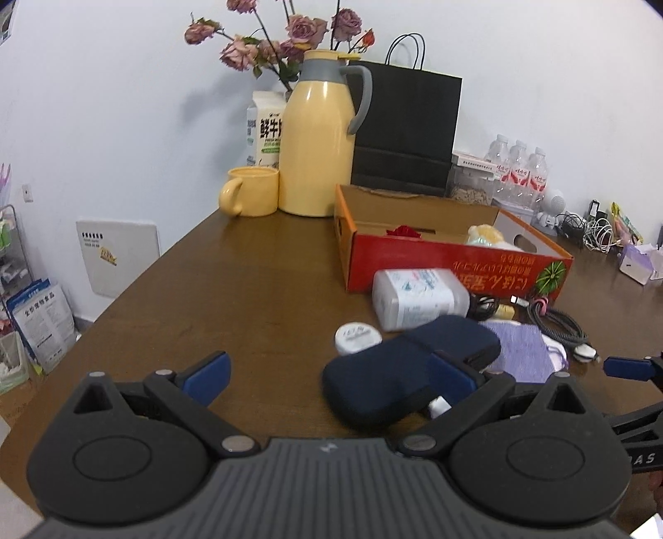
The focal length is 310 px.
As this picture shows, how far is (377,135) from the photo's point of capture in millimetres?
622

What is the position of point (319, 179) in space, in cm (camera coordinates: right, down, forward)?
(-1.9, -17.2, 52.8)

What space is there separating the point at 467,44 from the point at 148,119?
2.999ft

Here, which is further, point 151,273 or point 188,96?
point 188,96

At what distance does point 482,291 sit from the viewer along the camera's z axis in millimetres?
355

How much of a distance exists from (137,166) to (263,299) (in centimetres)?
80.3

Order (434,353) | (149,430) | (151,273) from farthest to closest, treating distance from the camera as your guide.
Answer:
(151,273) → (434,353) → (149,430)

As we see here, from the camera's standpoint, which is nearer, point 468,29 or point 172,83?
point 468,29

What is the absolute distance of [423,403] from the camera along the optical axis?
0.601 feet

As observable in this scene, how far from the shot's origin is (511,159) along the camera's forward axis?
0.680m

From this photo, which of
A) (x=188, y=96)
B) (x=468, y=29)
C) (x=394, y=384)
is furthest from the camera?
(x=188, y=96)

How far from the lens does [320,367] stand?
0.804 ft

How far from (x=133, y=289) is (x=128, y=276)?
33.58 inches

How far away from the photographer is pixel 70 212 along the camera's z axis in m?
0.878

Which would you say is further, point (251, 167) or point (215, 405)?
point (251, 167)

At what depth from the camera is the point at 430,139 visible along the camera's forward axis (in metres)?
0.605

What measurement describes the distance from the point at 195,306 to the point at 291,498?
28.5 centimetres

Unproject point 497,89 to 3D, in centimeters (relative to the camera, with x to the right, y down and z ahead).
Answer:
(44.0, -49.1, 61.2)

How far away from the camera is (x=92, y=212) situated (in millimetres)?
875

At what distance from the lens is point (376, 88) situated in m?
0.576

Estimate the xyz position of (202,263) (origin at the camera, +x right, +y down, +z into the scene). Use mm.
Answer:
(-165, -17, 376)

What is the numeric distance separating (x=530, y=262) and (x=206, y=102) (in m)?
0.832

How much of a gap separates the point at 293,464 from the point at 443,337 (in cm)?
19.8
